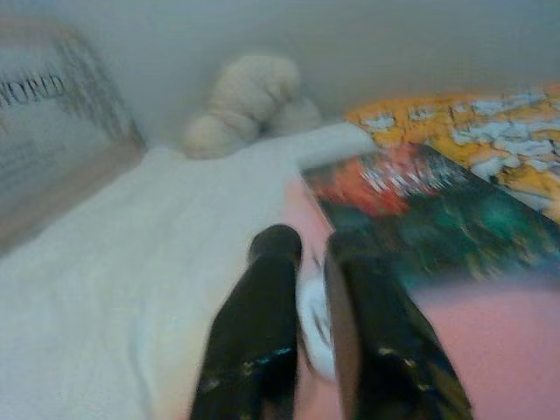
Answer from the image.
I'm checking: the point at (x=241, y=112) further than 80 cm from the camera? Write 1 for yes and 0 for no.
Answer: 1
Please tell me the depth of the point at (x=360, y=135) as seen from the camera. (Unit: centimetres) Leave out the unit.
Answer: 99.9
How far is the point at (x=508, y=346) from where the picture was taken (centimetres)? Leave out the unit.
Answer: 18.4
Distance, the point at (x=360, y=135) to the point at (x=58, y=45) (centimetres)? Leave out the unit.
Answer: 88.7
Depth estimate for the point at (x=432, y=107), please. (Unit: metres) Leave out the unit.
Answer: 1.093
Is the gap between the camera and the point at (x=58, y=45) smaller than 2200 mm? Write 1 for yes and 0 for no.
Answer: 1
